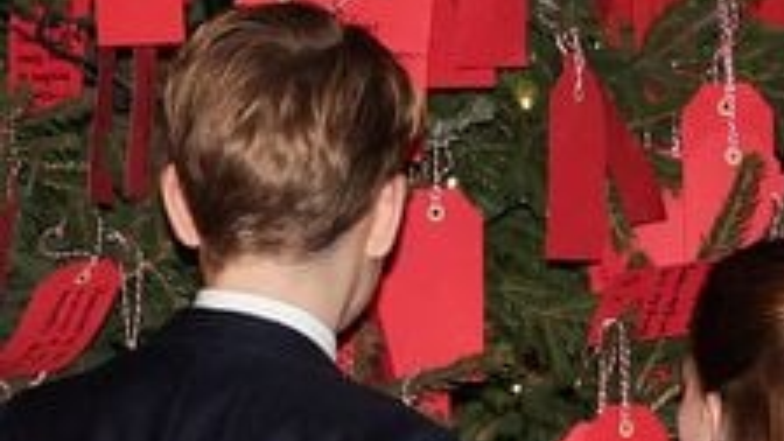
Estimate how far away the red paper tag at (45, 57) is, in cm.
785.5
